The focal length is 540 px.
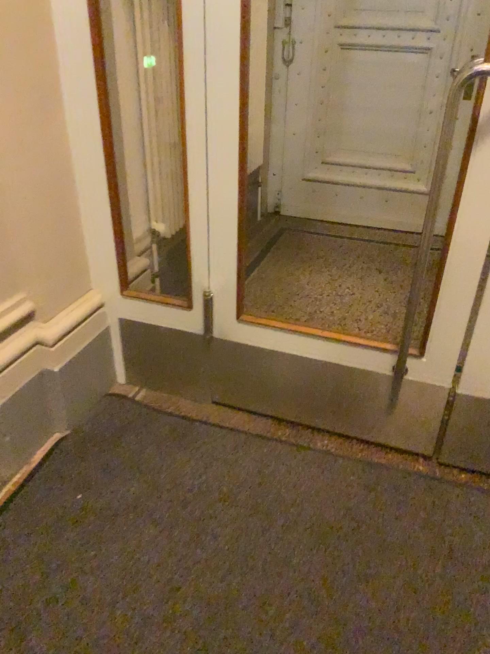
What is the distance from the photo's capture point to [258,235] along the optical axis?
3766mm

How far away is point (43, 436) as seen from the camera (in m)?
1.92

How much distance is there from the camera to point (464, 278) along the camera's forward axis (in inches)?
59.8

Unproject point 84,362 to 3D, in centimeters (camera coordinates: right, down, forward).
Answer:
(-59, 16, 201)

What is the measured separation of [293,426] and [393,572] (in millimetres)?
617

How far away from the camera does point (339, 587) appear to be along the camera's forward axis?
4.85 ft

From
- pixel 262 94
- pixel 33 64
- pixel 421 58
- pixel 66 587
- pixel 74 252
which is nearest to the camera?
pixel 66 587

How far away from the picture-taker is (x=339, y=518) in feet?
5.53

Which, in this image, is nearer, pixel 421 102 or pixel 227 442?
pixel 227 442

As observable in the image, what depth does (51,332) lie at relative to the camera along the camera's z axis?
6.01 ft

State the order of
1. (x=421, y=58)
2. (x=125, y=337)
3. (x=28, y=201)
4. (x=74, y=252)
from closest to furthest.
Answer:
(x=28, y=201) < (x=74, y=252) < (x=125, y=337) < (x=421, y=58)

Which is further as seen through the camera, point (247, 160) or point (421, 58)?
point (247, 160)

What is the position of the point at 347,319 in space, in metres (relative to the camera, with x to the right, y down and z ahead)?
(0.53, 0.00, 2.81)

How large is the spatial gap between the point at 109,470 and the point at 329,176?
9.02 ft

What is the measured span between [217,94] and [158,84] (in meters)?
0.87

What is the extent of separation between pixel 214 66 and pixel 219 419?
1.22 metres

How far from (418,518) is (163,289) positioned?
1.67 meters

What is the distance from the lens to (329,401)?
1.90 metres

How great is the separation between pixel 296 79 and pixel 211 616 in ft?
10.7

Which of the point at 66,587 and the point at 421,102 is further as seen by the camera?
the point at 421,102

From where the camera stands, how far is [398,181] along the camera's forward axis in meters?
3.68

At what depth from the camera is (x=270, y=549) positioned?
62.1 inches

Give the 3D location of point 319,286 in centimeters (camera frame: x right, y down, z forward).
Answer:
(43, -19, 312)
